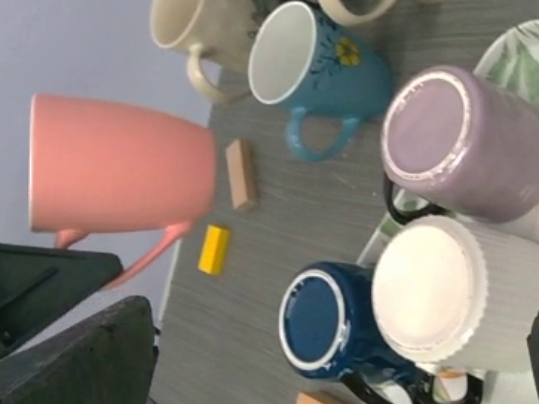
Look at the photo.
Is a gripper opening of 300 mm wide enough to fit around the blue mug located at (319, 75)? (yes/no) yes
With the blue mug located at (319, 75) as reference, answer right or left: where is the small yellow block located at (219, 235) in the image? left
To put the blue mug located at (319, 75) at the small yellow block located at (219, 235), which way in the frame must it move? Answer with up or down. down
